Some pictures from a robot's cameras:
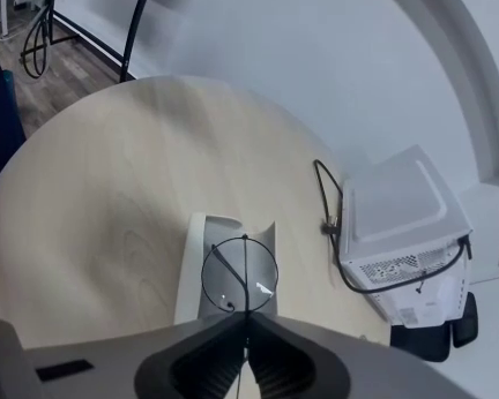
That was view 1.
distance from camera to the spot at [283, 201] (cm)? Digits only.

30.9

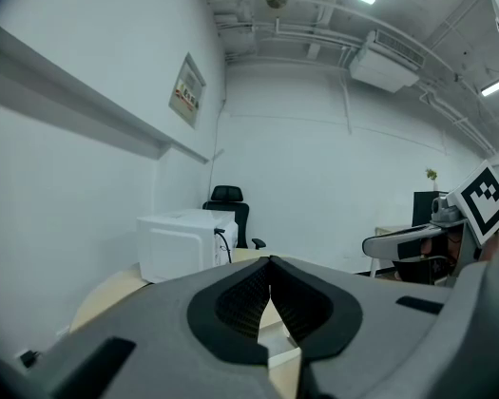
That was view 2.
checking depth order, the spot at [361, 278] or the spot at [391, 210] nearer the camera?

spot at [361, 278]

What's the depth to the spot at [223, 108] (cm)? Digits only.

166.3

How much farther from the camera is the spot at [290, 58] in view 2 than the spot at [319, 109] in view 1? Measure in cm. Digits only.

71.4

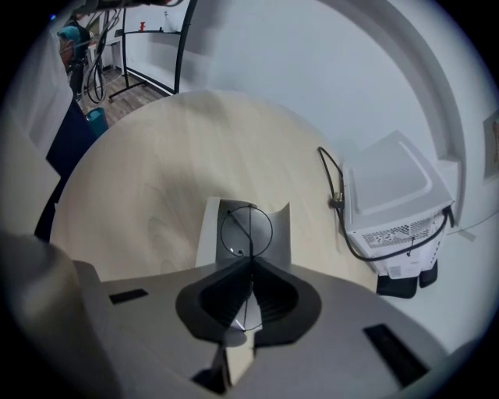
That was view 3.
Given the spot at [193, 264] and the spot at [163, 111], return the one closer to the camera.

spot at [193, 264]

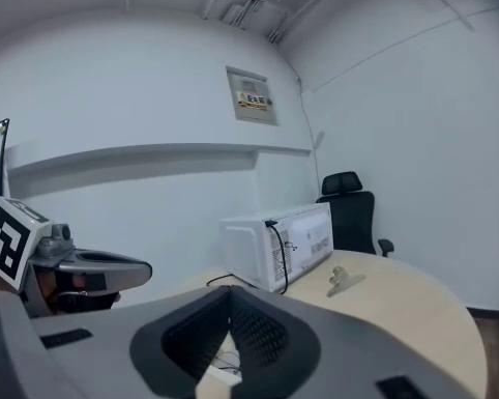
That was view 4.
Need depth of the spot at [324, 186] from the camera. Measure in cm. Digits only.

137.4

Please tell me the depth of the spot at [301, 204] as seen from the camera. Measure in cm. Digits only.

145.7

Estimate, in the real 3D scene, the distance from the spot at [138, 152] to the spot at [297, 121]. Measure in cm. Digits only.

142.8

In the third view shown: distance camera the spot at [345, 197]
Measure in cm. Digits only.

28.1

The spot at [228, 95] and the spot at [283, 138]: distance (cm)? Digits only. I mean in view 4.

57.5

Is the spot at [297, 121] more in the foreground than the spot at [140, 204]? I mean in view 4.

No

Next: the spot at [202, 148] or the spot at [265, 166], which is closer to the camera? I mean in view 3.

spot at [202, 148]

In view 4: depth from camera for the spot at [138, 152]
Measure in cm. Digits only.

79.1

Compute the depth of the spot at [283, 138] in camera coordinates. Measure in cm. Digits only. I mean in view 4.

133.6

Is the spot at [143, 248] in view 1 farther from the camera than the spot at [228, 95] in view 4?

No

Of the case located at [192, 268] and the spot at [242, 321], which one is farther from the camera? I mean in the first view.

case located at [192, 268]

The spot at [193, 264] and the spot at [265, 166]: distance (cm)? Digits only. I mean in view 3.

18.1

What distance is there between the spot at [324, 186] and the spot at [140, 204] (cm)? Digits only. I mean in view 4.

145.4

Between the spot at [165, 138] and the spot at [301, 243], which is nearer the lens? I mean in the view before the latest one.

spot at [165, 138]

